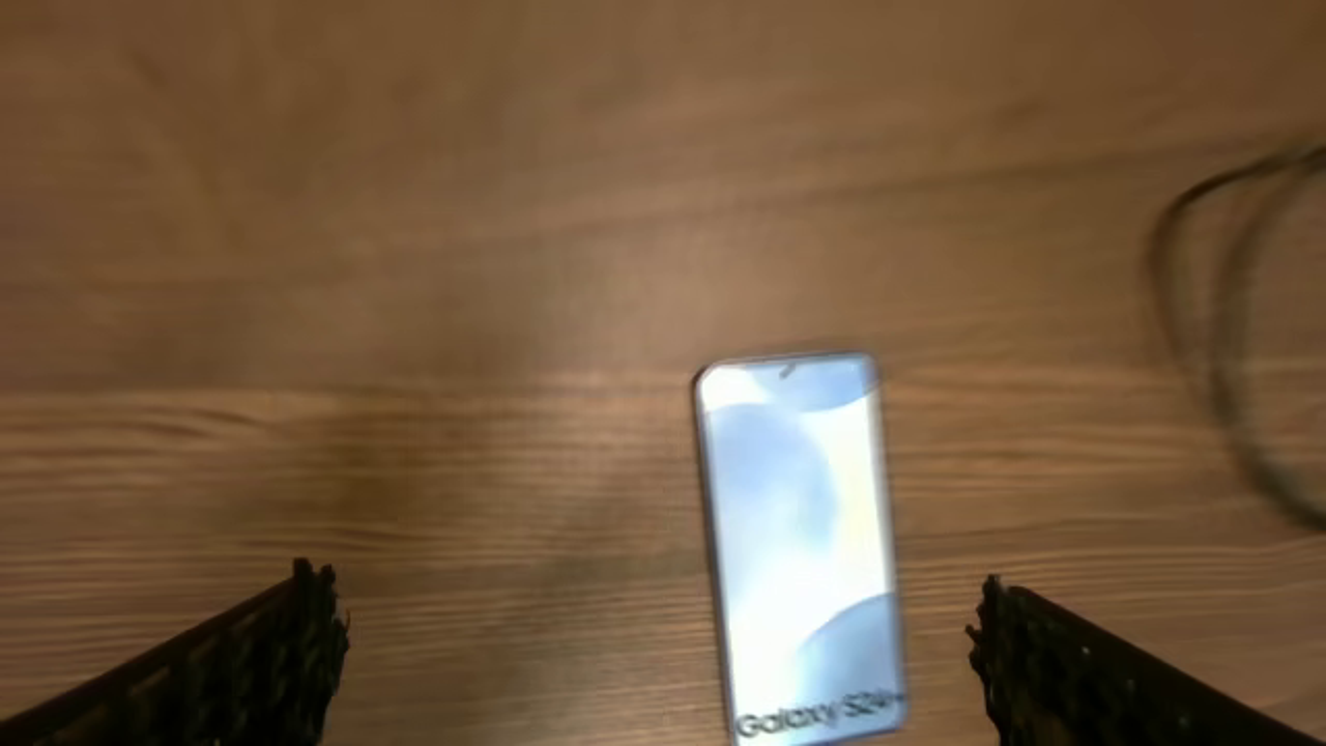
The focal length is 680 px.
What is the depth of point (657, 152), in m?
0.277
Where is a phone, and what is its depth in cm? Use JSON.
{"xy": [784, 407], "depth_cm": 27.4}
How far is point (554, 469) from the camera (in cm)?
26.5
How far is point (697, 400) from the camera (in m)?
0.271
